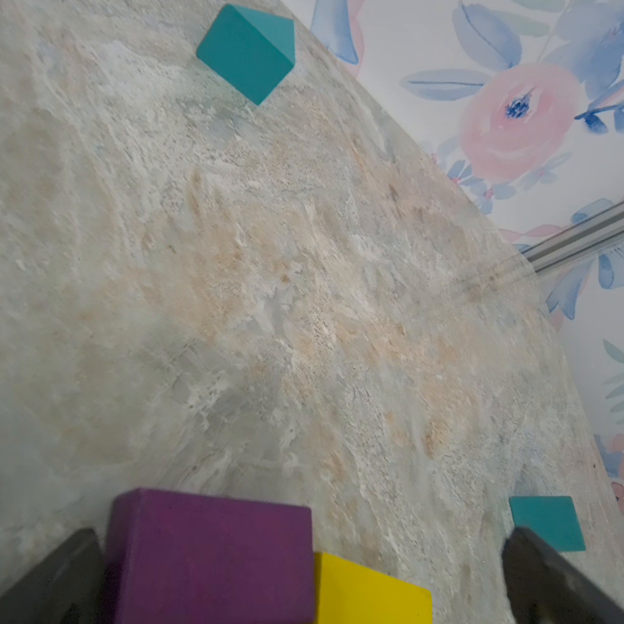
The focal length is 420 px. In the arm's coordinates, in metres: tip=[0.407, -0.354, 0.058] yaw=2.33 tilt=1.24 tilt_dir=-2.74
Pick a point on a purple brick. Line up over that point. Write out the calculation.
Purple brick: pixel (207, 565)
Where the gripper would land: (238, 555)
Error right in the picture ≈ -0.010 m
Error up in the picture ≈ -0.003 m
Picture right, in the arm's axes = (cos(yaw), sin(yaw)) = (cos(2.33), sin(2.33)) = (-0.688, 0.725)
Picture up, in the arm's axes = (-sin(yaw), cos(yaw)) = (-0.725, -0.688)
Move = error right × picture right + error up × picture up = -0.010 × (-0.688, 0.725) + (-0.003) × (-0.725, -0.688) = (0.009, -0.005) m
Goal = tip + move = (0.407, -0.354) + (0.009, -0.005) = (0.416, -0.359) m
Distance to move = √(0.009² + (-0.005)²) = 0.010 m
Lined up to begin with (within 0.02 m)? 0.010 < 0.02, so yes
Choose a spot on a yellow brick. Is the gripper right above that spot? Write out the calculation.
Yellow brick: pixel (357, 616)
Where the gripper would land: (238, 555)
Error right in the picture ≈ 0.050 m
Error up in the picture ≈ -0.011 m
Picture right, in the arm's axes = (cos(yaw), sin(yaw)) = (cos(2.33), sin(2.33)) = (-0.688, 0.725)
Picture up, in the arm's axes = (-sin(yaw), cos(yaw)) = (-0.725, -0.688)
Move = error right × picture right + error up × picture up = 0.050 × (-0.688, 0.725) + (-0.011) × (-0.725, -0.688) = (-0.026, 0.044) m
Goal = tip + move = (0.407, -0.354) + (-0.026, 0.044) = (0.381, -0.310) m
Distance to move = √((-0.026)² + 0.044²) = 0.051 m
Lined up (within 0.02 m)? 0.051 ≥ 0.02, so no
